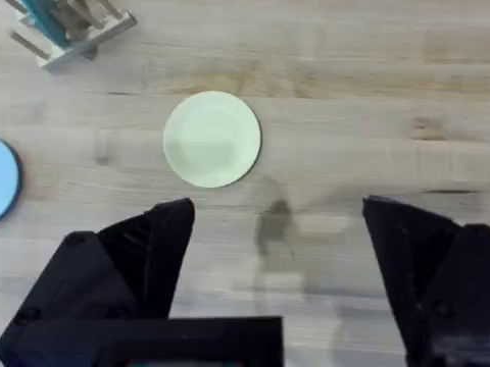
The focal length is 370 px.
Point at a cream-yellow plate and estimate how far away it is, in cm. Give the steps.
Pixel: (211, 137)
Opposite edges: (163, 139), (260, 139)
Span in the image = 260 − 163 = 97 px
True span ≈ 11.5 cm
Depth = focal length × true span ÷ span in the image = 370 × 11.5 ÷ 97 = 43.9 cm
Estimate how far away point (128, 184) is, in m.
0.443
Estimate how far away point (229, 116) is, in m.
0.436
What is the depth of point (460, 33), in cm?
43.4
